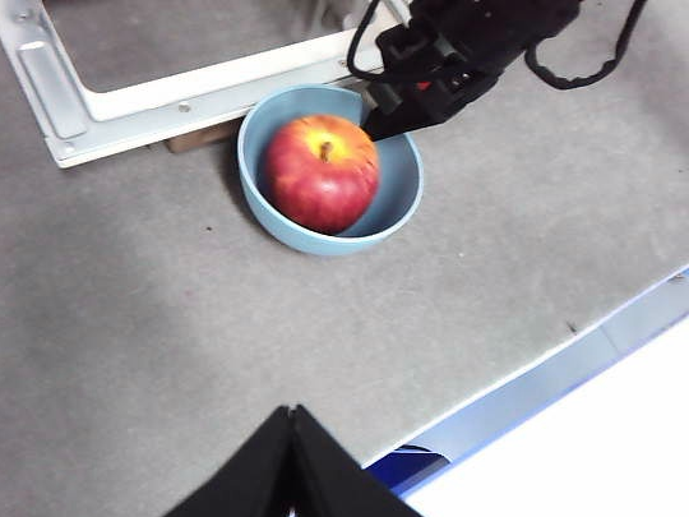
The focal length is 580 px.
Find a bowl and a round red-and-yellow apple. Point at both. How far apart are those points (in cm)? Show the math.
Bowl: at (396, 203), depth ≈ 37.5 cm
Round red-and-yellow apple: at (322, 171), depth ≈ 33.7 cm
Gap across the image ≈ 5.1 cm
Depth gap = 37.5 - 33.7 = 3.8 cm
Distance = √(gap across the image² + depth gap²) = √(5.1² + 3.8²) = 6.4 cm
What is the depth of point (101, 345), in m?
0.35
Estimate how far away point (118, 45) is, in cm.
41.7
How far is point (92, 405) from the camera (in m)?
0.33
